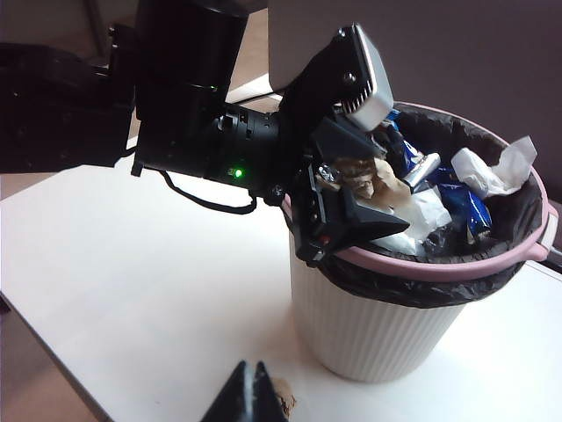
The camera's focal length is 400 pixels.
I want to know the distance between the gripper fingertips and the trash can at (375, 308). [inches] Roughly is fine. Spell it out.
Eleven inches

